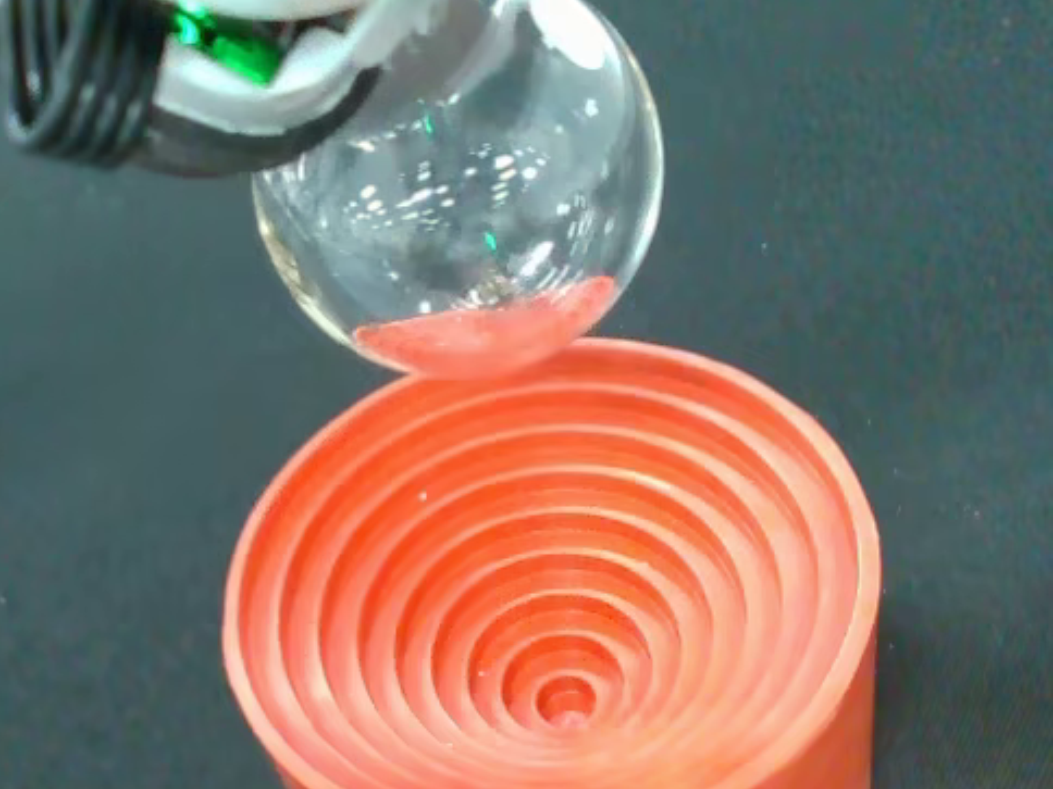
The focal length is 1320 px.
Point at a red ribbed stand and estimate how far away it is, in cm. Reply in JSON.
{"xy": [564, 646], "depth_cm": 23.3}
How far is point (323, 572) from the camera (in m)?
0.219
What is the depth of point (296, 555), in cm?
21.8
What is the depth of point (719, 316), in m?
0.304
